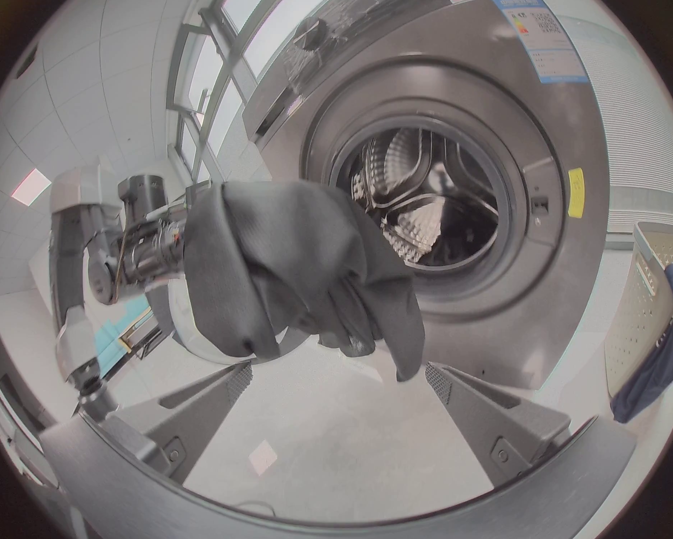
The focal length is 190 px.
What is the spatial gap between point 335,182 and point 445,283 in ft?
0.90

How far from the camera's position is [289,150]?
33.7cm

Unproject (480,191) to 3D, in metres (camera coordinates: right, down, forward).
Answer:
(0.373, -0.201, 0.387)

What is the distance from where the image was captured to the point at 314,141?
0.965ft

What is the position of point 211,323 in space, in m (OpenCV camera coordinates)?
(-0.073, 0.031, 0.094)

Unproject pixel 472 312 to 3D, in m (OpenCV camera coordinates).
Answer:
(0.249, 0.078, 0.293)

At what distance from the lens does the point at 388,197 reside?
1.926ft

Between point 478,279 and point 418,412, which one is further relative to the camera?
point 418,412

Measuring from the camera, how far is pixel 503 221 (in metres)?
0.19

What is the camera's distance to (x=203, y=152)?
1.98 m

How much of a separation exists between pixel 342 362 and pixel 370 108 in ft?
2.39

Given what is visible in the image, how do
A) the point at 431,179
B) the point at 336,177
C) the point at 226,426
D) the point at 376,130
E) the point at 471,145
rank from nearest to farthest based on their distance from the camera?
the point at 471,145
the point at 376,130
the point at 336,177
the point at 431,179
the point at 226,426

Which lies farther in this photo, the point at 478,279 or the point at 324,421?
the point at 324,421

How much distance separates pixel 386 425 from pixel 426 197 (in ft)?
2.12

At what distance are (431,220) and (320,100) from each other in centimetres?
42.5

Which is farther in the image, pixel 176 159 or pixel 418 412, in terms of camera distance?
pixel 176 159

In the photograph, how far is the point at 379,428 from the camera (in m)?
0.40

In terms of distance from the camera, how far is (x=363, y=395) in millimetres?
509

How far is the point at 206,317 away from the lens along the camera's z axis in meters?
0.09

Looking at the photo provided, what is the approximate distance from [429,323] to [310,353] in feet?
1.82

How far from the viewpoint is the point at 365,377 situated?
1.847 feet

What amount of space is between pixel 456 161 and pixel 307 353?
2.814 ft

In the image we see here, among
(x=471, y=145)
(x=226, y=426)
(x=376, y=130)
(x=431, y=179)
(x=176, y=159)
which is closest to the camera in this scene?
(x=471, y=145)
